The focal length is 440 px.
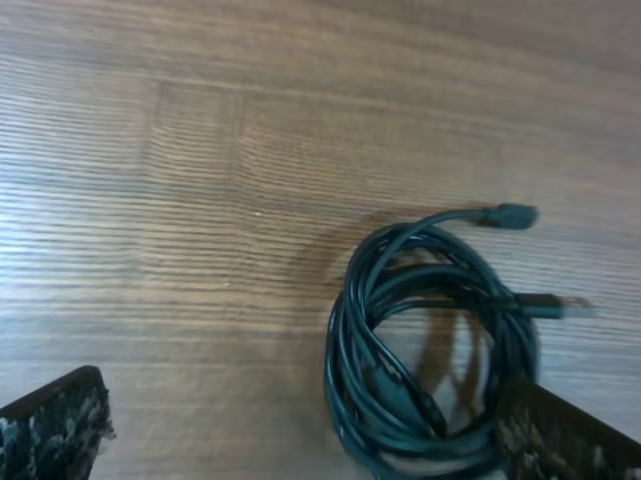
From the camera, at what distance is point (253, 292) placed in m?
0.185

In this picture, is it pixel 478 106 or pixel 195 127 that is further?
pixel 478 106

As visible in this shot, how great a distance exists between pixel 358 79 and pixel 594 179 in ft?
0.472

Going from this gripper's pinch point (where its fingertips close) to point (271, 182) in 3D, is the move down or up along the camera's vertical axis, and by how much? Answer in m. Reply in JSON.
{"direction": "up", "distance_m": 0.060}

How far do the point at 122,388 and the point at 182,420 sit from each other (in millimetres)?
27

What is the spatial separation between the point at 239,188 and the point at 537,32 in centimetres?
18.7

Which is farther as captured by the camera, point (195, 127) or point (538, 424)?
point (195, 127)

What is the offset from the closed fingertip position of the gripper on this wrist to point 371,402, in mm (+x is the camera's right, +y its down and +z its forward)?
(24, 31, 78)

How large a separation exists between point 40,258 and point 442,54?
20.7cm

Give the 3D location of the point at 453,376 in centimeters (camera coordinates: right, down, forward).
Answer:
(6.3, 6.5, 20.7)

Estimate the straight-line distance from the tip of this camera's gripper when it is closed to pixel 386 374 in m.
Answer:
0.089

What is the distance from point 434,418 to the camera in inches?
7.15

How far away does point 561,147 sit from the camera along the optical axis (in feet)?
0.778

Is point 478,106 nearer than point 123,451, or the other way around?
point 123,451

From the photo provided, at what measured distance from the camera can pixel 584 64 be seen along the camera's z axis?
0.247 m

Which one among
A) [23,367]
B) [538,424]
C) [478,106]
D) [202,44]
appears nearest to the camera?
[538,424]

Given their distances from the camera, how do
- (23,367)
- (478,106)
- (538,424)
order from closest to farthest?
(538,424)
(23,367)
(478,106)

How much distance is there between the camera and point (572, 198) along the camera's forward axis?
236 millimetres

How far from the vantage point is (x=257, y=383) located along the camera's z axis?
18.2 cm

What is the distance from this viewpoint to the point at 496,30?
0.762ft

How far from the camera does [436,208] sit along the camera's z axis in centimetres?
21.2

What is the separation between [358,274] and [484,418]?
3.46 inches

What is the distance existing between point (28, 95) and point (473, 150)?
201mm

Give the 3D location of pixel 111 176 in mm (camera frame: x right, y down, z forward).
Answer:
(-85, -26, 173)

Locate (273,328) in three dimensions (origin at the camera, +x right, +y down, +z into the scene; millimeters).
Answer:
(-20, 38, 186)

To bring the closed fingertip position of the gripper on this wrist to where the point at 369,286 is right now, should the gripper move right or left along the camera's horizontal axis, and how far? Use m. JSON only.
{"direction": "right", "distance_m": 0.024}

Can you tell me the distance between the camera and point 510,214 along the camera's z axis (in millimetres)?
219
